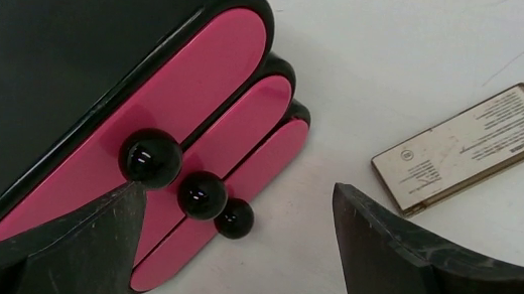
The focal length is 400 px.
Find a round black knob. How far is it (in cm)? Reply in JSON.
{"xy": [202, 191], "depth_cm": 23.6}
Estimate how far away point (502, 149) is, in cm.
27.9
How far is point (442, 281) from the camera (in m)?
0.063
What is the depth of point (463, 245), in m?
0.273
